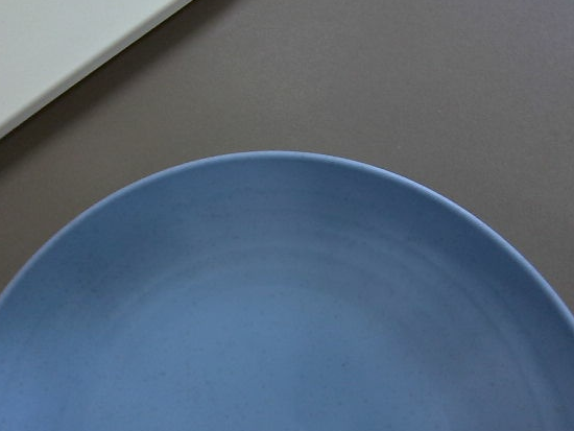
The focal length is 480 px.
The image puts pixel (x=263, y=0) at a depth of 22 cm.
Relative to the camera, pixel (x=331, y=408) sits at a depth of 18 cm.
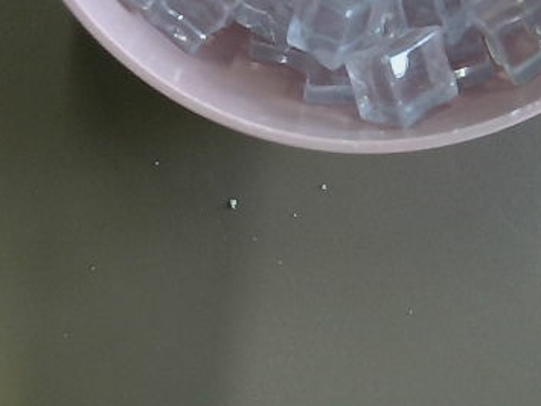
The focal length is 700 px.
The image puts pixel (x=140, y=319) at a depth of 30 cm.
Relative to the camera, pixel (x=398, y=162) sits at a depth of 28 cm.
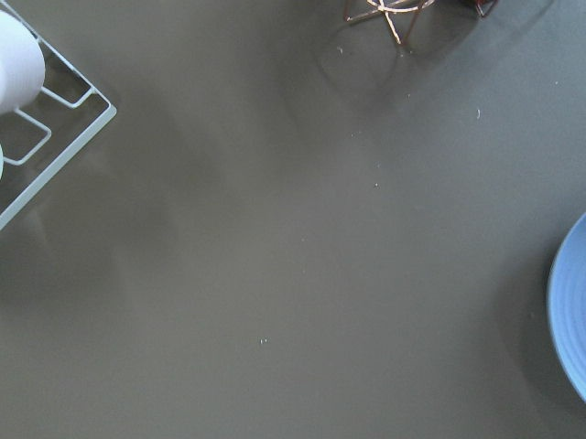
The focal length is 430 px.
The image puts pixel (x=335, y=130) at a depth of 41 cm.
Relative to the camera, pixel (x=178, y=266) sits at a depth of 39 cm.
